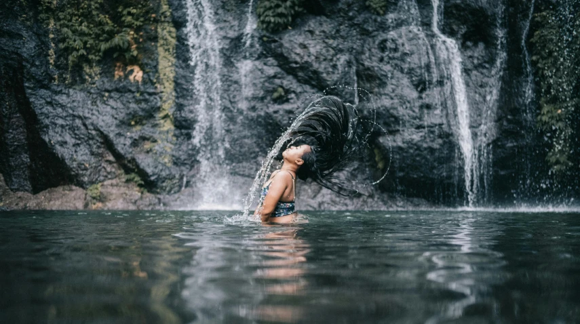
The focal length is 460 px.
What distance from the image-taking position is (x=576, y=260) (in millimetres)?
3400

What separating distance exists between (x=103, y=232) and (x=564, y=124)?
13840mm

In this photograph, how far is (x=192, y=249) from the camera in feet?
12.6

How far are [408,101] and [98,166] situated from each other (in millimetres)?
9627

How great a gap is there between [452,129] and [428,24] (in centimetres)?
359

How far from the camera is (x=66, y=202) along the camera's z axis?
43.5 ft

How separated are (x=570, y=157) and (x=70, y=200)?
14942mm

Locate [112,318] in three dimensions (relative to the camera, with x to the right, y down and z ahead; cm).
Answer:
(-73, 65, 191)

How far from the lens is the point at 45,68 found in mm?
14141

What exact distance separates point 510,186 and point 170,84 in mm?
11213

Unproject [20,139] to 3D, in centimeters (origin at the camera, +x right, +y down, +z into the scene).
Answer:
(-809, -66, 1384)

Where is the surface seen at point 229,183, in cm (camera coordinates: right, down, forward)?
(-189, 67, 1444)

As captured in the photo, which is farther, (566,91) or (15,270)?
(566,91)

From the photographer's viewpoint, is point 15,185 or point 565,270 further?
point 15,185

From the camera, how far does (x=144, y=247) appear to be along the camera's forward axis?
3996mm

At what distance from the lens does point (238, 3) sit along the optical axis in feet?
51.1

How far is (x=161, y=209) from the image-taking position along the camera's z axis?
1327 centimetres

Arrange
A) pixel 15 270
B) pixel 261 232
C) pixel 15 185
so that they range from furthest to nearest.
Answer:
1. pixel 15 185
2. pixel 261 232
3. pixel 15 270

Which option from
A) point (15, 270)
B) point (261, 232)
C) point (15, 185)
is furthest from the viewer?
point (15, 185)

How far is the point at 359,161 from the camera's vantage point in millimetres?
14758

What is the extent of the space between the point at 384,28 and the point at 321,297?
45.2 ft

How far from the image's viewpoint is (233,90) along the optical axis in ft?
49.0

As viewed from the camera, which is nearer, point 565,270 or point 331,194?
point 565,270
